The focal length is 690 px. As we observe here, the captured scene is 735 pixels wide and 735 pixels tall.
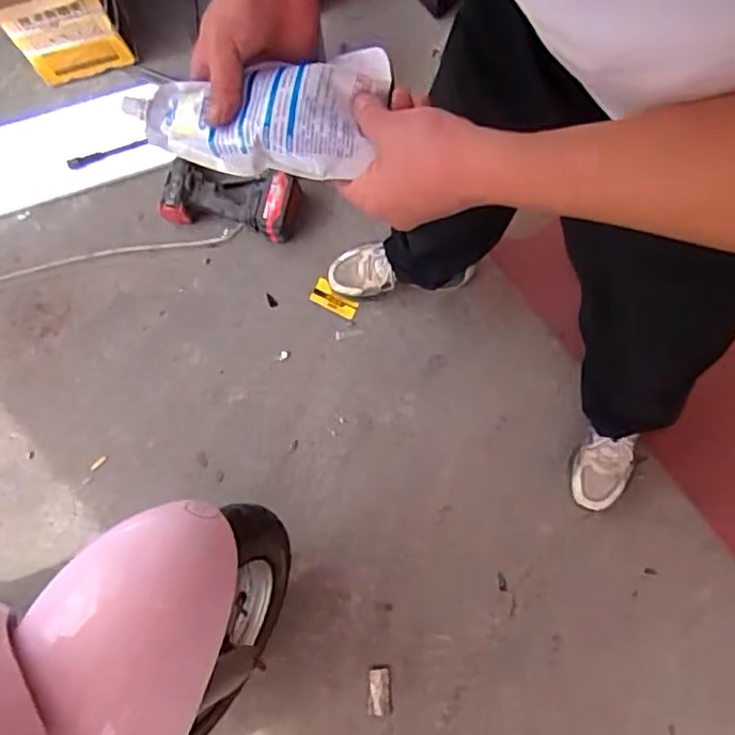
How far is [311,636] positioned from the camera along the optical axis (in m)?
1.152

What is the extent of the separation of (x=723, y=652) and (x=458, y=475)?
1.652ft

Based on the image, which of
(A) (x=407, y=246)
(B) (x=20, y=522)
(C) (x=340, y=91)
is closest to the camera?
(C) (x=340, y=91)

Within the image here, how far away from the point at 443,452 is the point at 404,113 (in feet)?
2.706

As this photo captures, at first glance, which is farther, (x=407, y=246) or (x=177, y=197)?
(x=177, y=197)

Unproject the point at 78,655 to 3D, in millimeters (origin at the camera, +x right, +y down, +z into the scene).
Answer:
(-306, 305, 734)

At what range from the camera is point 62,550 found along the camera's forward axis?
1.177m

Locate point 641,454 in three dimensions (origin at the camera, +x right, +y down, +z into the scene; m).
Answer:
(0.468, 0.149, 1.183)

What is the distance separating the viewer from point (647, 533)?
1.160 metres

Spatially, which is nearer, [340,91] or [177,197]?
[340,91]

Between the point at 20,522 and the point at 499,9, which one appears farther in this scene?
the point at 20,522

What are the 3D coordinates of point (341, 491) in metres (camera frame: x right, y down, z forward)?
(-0.045, 0.215, 1.196)

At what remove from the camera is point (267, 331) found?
1.248 m

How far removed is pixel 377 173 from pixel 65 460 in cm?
95.5

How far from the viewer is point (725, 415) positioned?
1.179 meters

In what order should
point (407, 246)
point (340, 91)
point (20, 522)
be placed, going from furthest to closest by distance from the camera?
point (20, 522), point (407, 246), point (340, 91)

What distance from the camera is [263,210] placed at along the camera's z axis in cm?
118.6

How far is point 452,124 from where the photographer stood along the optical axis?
1.373ft

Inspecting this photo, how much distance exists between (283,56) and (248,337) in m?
0.786

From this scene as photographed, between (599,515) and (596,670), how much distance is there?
0.246 meters

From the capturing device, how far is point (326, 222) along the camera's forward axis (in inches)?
49.30

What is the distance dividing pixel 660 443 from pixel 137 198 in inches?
39.83

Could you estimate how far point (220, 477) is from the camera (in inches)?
47.37
